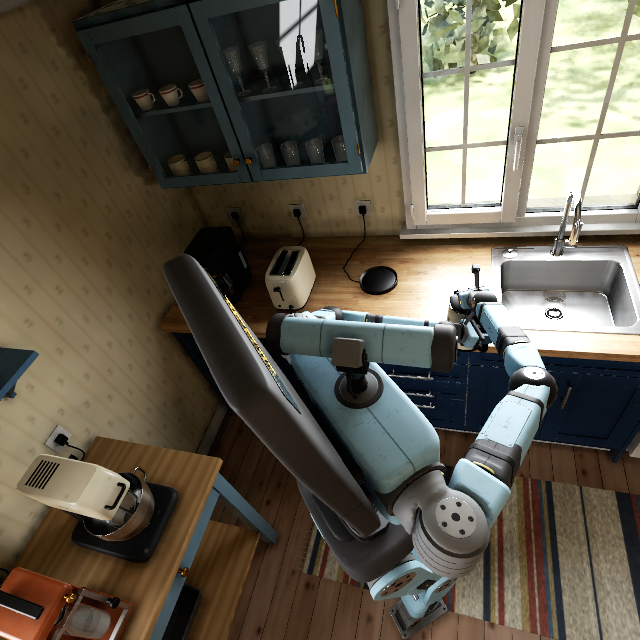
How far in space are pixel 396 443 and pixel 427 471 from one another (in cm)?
7.3

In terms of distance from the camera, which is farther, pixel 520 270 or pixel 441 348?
pixel 520 270

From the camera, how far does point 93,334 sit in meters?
1.774

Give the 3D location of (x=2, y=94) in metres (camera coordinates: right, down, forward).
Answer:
(-1.065, -0.756, 1.392)

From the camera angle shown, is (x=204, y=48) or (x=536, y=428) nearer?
(x=536, y=428)

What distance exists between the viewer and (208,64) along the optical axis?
4.840ft

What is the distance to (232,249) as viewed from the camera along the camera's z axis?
200.4 cm

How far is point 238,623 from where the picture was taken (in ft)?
6.382

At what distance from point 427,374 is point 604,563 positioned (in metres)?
1.093

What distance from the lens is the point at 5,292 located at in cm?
142.8

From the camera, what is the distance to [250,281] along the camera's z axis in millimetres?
2187

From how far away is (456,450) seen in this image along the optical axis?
7.431 ft

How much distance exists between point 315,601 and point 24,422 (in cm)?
147.9

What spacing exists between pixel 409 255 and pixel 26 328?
163.7 cm

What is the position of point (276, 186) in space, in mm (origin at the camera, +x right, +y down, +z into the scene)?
(-226, -693, 2155)

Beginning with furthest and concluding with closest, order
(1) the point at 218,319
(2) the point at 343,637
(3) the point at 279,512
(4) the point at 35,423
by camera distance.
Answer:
(3) the point at 279,512 > (2) the point at 343,637 > (4) the point at 35,423 > (1) the point at 218,319

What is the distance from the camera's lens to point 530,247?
1.892 metres

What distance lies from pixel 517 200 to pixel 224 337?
167.8 centimetres

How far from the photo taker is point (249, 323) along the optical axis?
197.2cm

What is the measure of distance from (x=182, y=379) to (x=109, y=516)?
1.143 meters

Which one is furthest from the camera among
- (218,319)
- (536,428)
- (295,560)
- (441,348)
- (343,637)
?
(295,560)

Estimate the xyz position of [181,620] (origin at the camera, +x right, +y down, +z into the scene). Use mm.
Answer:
(-604, 1309, 1808)

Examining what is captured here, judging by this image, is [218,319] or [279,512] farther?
[279,512]
